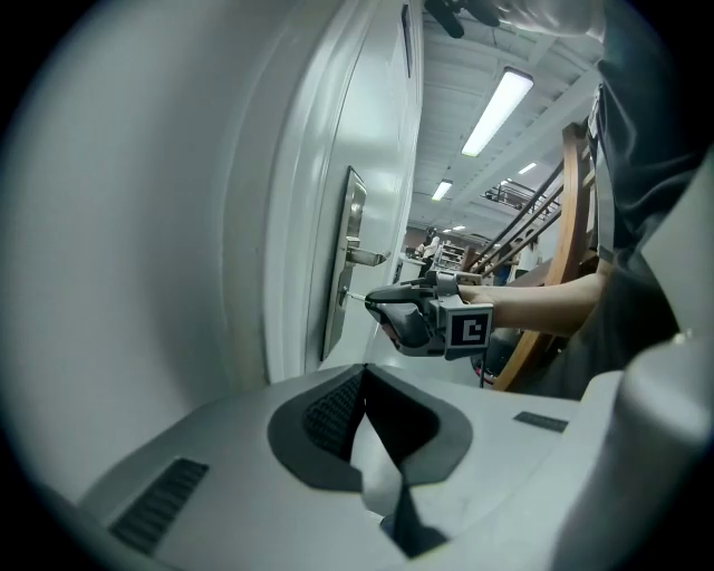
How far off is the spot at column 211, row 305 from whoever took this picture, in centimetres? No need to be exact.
about 8 centimetres
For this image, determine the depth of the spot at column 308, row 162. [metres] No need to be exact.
about 0.10 metres
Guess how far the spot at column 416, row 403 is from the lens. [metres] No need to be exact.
about 0.06 metres
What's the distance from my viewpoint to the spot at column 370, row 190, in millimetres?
about 346 millimetres
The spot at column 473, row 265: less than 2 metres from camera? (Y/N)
N
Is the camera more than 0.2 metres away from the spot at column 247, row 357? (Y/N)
N
